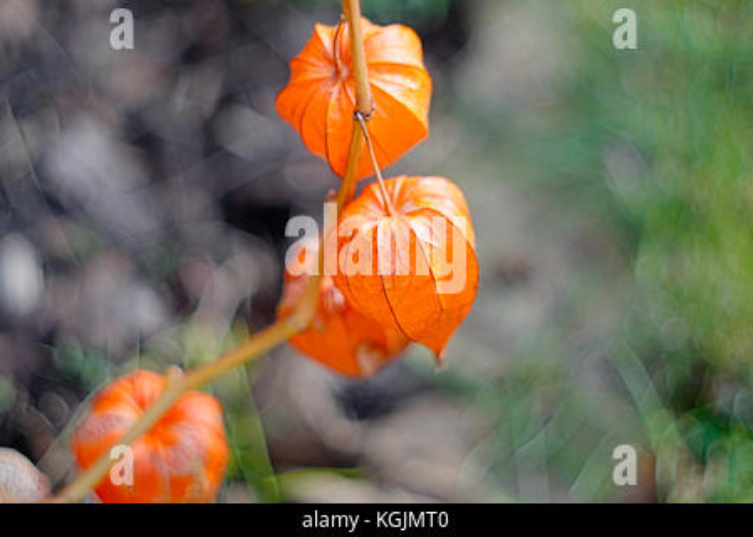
Input: I'd like to know the width of the ribbed orange husk near (410, 257). Report lengths in cm. Just the number.
Output: 3.8
Input: How far does the curved stem near (376, 165) sit from the ribbed orange husk near (410, 257) in cm? Just the number.
Output: 2.6
Input: What is the true length of the curved stem near (376, 165), not its size in pixels in cm? Just the number.
Output: 2.8
Input: How far from the camera would you say the ribbed orange husk near (410, 257) is in cm? Just the number.
Output: 32.5
